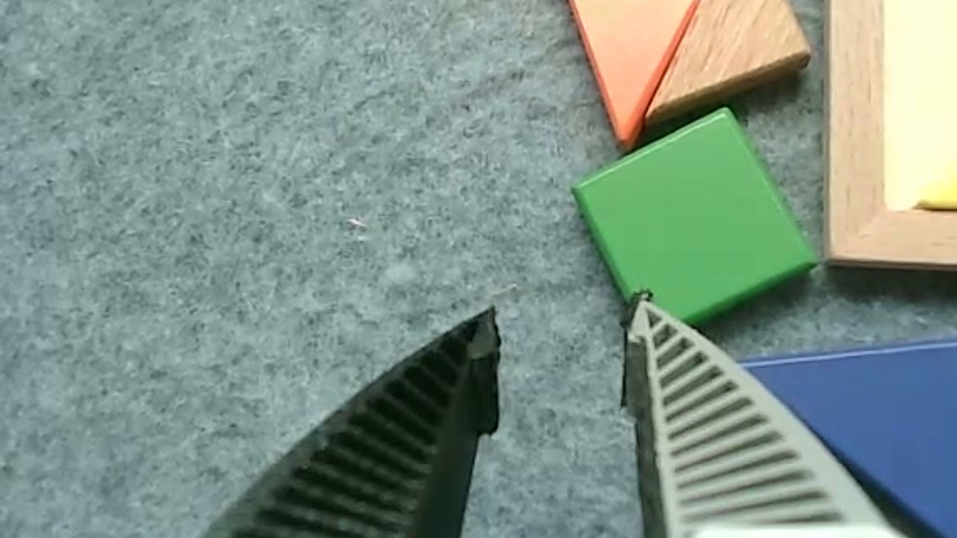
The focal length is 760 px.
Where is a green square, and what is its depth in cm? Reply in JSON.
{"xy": [692, 225], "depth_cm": 14.6}
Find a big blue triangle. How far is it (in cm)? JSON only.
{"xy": [935, 422], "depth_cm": 13.0}
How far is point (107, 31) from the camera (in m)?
0.200
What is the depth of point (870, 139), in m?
0.146
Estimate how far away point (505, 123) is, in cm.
16.9
